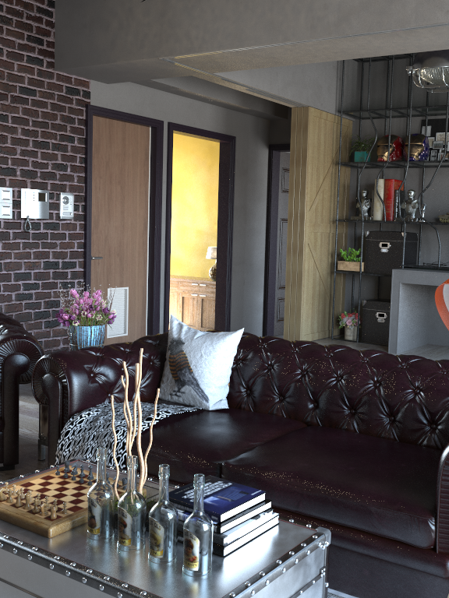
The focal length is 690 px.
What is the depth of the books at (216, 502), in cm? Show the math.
Edge pixels: (169, 494), (264, 499)
Actual size ≈ 31.8 cm
Size in the image = √((264 - 169)² + (499 - 494)²) = 95 px
Depth = focal length × actual size / size in the image = 690 × 31.8 / 95 = 231.0 cm
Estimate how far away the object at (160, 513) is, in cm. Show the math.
Edge pixels: (163, 463), (161, 563)
Actual size ≈ 29.9 cm
Size in the image = √((163 - 161)² + (563 - 463)²) = 100 px
Depth = focal length × actual size / size in the image = 690 × 29.9 / 100 = 206.3 cm
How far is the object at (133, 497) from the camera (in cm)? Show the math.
Edge pixels: (131, 455), (131, 551)
Actual size ≈ 29.9 cm
Size in the image = 551 - 455 = 96 px
Depth = focal length × actual size / size in the image = 690 × 29.9 / 96 = 214.9 cm
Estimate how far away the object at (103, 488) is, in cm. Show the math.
Edge pixels: (103, 447), (103, 539)
Actual size ≈ 29.5 cm
Size in the image = 539 - 447 = 92 px
Depth = focal length × actual size / size in the image = 690 × 29.5 / 92 = 221.2 cm
